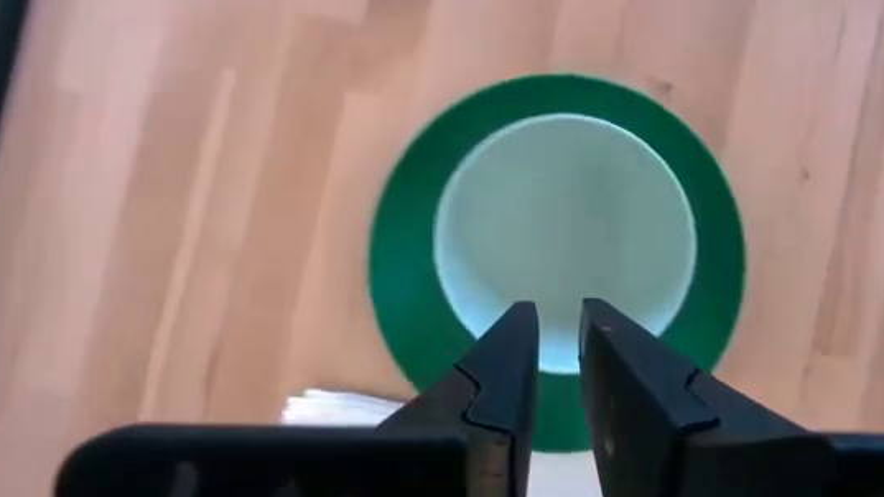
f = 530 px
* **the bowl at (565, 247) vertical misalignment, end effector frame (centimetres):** down 8
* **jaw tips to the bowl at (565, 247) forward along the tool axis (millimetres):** 256
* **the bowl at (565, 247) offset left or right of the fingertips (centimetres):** right 3
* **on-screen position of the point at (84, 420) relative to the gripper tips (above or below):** below
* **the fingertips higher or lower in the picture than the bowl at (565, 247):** lower
